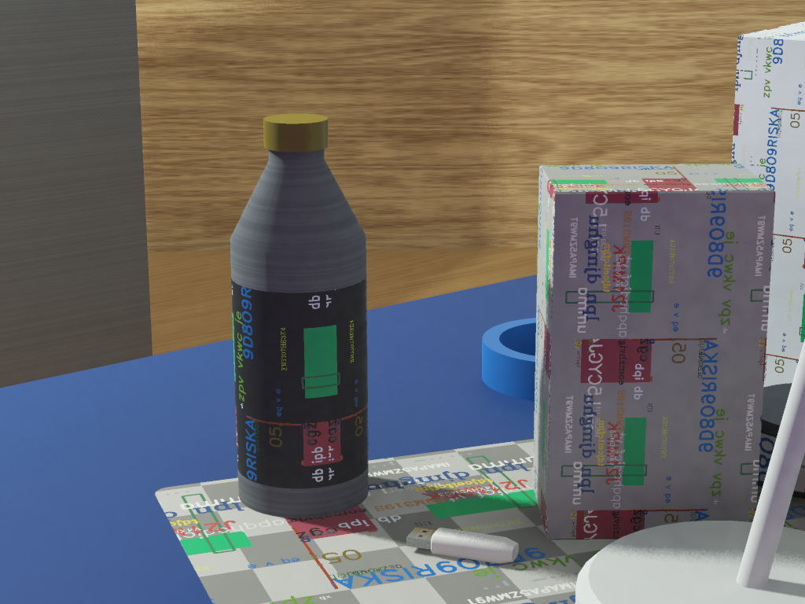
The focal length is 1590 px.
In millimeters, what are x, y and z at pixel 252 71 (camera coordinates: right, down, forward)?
(-386, -594, 4094)

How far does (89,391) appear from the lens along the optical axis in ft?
3.079

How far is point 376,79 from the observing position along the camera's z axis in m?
4.111

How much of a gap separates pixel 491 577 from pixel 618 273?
14.4cm

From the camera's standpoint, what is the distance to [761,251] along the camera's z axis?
696mm

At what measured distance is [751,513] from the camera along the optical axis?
2.395ft

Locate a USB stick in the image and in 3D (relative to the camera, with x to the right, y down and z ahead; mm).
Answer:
[464, 544], at (28, 108, 708)

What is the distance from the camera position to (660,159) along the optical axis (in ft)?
13.754

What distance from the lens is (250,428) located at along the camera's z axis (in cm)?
75.5

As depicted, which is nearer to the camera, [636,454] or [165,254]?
[636,454]

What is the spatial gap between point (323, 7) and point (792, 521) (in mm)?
3436

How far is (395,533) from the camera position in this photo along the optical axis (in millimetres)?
739

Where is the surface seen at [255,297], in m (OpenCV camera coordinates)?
(-0.068, -0.002, 0.733)

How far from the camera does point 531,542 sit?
2.393 feet

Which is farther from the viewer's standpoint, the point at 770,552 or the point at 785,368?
the point at 785,368

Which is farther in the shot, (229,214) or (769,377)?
(229,214)

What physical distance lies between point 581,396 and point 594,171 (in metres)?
0.104

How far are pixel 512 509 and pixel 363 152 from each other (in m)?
3.433
